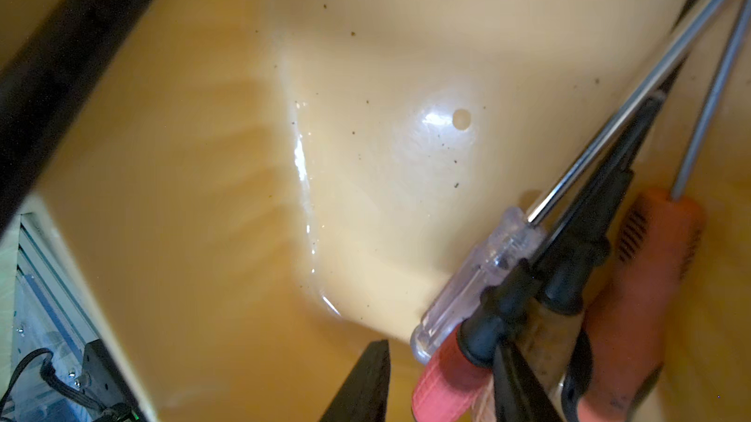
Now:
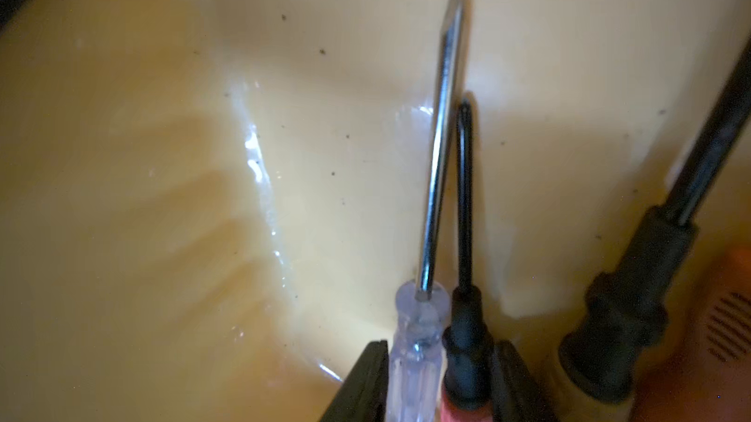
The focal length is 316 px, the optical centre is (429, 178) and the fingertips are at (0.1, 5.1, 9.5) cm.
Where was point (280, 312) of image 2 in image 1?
[300, 255]
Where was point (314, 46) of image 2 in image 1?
[347, 27]
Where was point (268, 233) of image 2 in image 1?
[296, 183]
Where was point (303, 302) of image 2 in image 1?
[320, 248]
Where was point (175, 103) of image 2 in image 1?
[236, 68]
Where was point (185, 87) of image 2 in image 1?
[245, 57]
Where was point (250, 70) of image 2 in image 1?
[296, 47]
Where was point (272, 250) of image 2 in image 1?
[298, 199]
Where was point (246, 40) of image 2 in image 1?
[295, 22]
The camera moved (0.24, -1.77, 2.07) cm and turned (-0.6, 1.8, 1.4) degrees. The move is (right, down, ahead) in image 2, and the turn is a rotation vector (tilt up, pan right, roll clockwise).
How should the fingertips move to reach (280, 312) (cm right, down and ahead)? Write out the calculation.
Same point in image 1: (300, 255)
Lens distortion: small
Corrected for the turn = (300, 255) rotated by (0.6, -1.8, -1.4) degrees = (291, 256)
Shift in y = 256 - 312 = -56 px
Pixels from centre = 256 - 178 = 78 px
Depth = (focal length · move down - pixels from centre · move ahead) / shift = (316 · (-1.77) - 78 · 2.07) / (-56) = (-559.32 - 161.46) / (-56) = -720.78 / (-56) = 12.9 cm
Right of the camera ≈ -6.1 cm
Down from the camera ≈ 5.1 cm
From the fingertips = (right, down, depth) - fingertips = (-6.1, 5.1, 12.9) - (0.1, 5.1, 9.5) = (-6.2, 0.0, 3.4) cm
Between the fingers? no
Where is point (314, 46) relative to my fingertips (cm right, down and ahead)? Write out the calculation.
Same point in image 1: (347, 27)
Lens distortion: small, but non-square pixels can throw off triangulation
Estimated depth ≈ 8.1 cm
Right of the camera ≈ -2.9 cm
Down from the camera ≈ -3.2 cm
From the fingertips = (right, down, depth) - fingertips = (-2.9, -3.2, 8.1) - (0.1, 5.1, 9.5) = (-3.0, -8.3, -1.4) cm
Between the fingers? no
